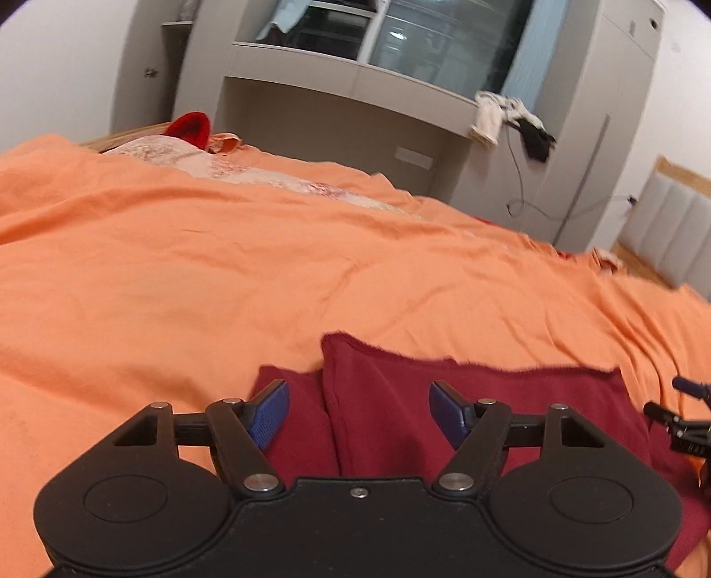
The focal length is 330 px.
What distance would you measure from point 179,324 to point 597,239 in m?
2.301

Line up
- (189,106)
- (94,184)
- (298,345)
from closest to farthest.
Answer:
(298,345), (94,184), (189,106)

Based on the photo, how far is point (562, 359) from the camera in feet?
1.206

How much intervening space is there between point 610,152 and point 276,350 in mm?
2254

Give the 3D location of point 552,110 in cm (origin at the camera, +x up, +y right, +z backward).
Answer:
(123.9, 115.6, -154.4)

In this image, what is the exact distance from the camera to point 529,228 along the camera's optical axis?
5.817 ft

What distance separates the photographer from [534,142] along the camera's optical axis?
4.840 feet

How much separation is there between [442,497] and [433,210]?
1.151 meters

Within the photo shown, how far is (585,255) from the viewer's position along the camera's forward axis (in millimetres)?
1215

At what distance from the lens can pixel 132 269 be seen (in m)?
0.248

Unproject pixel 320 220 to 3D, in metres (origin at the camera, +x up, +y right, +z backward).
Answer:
(0.123, -0.064, -0.445)

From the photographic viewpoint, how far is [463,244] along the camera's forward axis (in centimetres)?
55.3

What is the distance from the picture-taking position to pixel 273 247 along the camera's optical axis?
1.176 feet

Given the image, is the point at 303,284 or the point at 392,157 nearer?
the point at 303,284

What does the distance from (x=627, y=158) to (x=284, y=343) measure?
93.02 inches

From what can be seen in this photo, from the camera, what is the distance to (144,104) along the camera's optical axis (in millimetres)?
1372

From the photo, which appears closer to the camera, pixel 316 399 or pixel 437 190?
pixel 316 399

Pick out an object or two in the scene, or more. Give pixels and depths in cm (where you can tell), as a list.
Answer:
- folded maroon garment (400, 399)
- orange bedspread (222, 249): 32.7 cm
